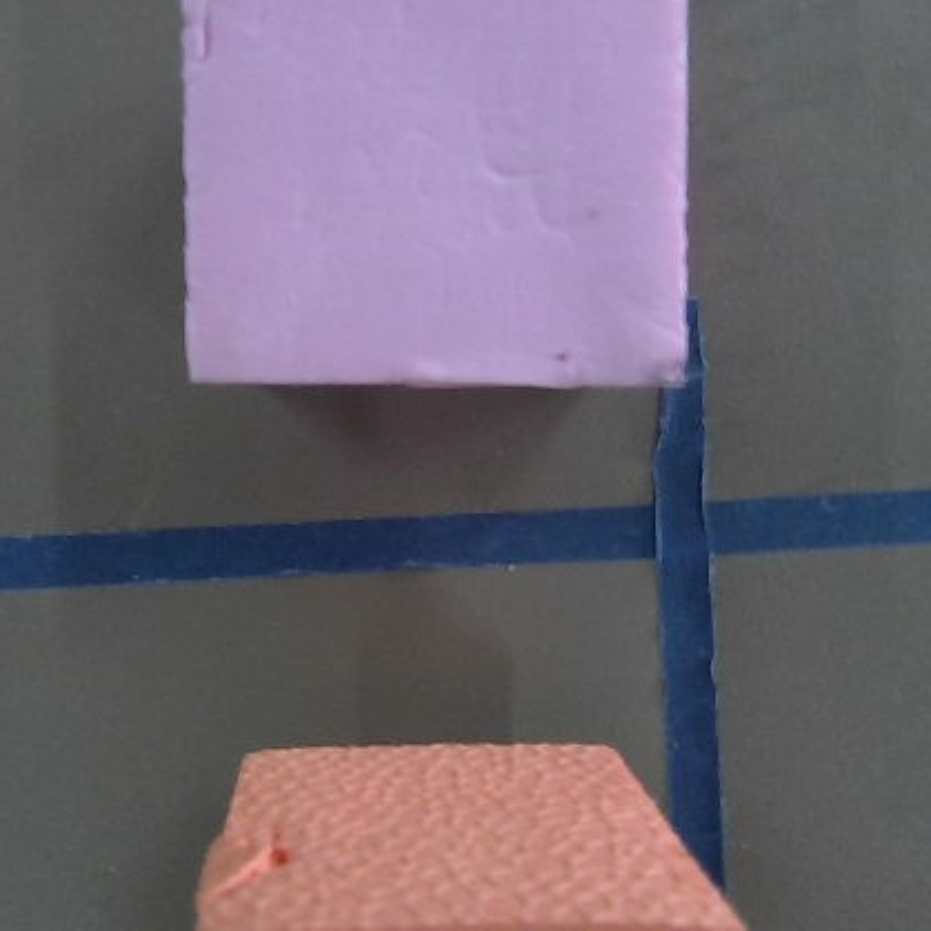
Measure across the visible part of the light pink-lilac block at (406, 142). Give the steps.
Real size: about 6.2 cm
Edges: (183, 142), (687, 142)
Apparent size = 687 - 183 = 504 px
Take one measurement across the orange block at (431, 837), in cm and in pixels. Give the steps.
Real size: about 5.7 cm
Edges: (216, 837), (681, 837)
Apparent size = 681 - 216 = 465 px
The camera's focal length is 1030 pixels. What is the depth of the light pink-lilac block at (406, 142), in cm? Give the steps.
Distance from the camera = focal length * real size / apparent size = 1030 * 6.2 / 504 = 12.7 cm
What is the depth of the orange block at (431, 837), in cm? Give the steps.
Distance from the camera = focal length * real size / apparent size = 1030 * 5.7 / 465 = 12.6 cm
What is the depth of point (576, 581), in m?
0.187
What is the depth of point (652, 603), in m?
0.187
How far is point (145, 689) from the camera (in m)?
0.189
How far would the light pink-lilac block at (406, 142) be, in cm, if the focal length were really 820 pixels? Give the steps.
Distance from the camera = focal length * real size / apparent size = 820 * 6.2 / 504 = 10.1 cm
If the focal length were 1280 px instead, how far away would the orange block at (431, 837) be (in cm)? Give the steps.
Distance from the camera = focal length * real size / apparent size = 1280 * 5.7 / 465 = 15.7 cm
